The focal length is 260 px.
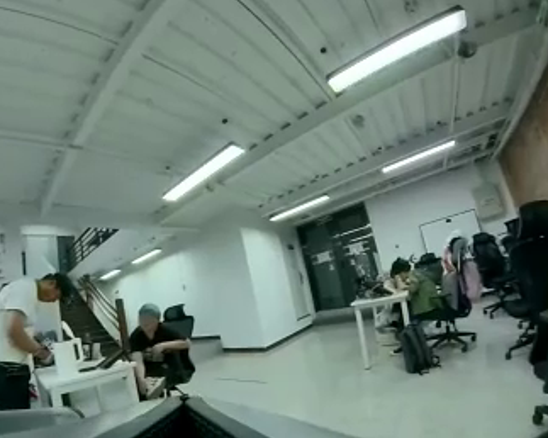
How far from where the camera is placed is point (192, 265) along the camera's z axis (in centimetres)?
521.2

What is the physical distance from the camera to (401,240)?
537.3 cm

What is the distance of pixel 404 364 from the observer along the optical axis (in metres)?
2.490

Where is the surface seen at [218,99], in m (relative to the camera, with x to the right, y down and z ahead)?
(-0.475, -1.151, 2.384)

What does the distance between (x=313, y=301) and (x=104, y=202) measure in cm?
492.4

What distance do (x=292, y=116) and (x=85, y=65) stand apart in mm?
2131

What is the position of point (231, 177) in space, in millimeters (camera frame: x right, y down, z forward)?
(-550, -567, 3477)

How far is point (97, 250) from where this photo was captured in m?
4.111

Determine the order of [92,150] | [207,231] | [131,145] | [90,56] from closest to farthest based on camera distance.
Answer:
[90,56] → [92,150] → [131,145] → [207,231]

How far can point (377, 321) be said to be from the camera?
3520mm

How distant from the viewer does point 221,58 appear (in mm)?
1958

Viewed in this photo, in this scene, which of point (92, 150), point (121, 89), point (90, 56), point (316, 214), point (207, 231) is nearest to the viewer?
point (90, 56)

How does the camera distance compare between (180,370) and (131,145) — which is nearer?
(180,370)

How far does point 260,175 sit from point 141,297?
412.3cm

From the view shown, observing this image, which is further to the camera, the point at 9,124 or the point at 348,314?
the point at 348,314

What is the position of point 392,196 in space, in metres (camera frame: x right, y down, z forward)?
(2.492, -0.520, 5.584)

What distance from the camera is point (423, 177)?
17.095 ft

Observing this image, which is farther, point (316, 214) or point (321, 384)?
point (316, 214)

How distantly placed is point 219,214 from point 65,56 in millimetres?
3905

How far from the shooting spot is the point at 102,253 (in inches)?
166.09

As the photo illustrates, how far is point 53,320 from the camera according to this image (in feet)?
10.713

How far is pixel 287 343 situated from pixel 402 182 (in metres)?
3.893

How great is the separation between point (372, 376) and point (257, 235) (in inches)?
132.19
